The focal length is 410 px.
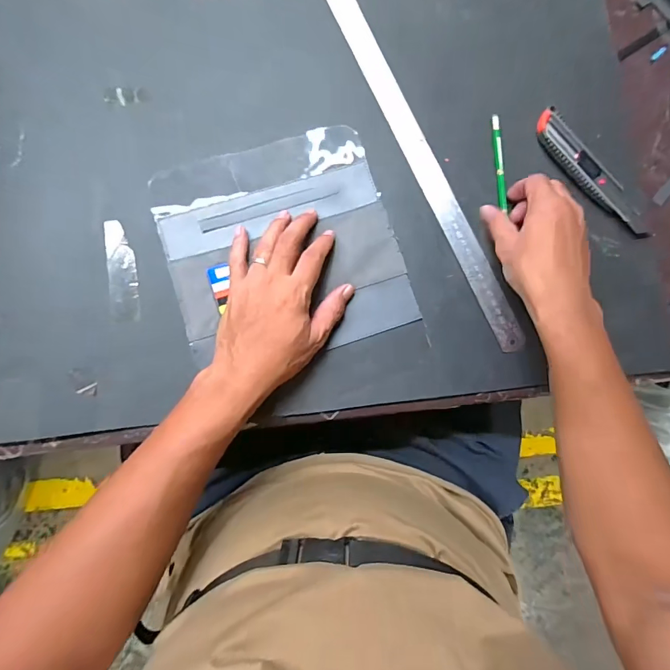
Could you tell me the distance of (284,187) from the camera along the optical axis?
41.2 cm

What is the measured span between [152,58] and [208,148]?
11.3cm

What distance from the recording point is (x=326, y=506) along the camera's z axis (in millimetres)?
348

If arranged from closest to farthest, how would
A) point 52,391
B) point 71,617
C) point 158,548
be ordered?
point 71,617, point 158,548, point 52,391

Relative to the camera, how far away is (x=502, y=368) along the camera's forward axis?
1.309 feet

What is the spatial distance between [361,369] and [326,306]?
7.5 cm

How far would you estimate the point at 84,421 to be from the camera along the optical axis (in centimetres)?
40.1

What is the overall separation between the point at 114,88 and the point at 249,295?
275 mm

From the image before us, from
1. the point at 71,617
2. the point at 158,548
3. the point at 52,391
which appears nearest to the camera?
the point at 71,617

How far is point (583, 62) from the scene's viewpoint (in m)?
0.432

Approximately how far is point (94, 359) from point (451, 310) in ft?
1.132

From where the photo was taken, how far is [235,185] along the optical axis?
0.419 metres

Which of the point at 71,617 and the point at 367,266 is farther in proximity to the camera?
the point at 367,266

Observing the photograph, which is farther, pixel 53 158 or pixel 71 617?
pixel 53 158

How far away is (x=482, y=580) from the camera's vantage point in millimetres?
349

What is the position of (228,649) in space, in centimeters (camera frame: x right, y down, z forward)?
(-6.1, 18.3, 25.3)

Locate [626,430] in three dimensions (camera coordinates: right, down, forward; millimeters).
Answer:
(232, 76, 304)

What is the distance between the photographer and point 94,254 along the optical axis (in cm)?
41.0

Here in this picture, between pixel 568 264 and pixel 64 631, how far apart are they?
448 mm

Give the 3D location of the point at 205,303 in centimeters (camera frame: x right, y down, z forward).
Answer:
(-12.2, -3.1, 40.4)

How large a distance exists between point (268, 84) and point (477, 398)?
39.6 cm

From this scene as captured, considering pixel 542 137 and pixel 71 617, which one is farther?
pixel 542 137

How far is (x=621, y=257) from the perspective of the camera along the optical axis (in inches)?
15.91
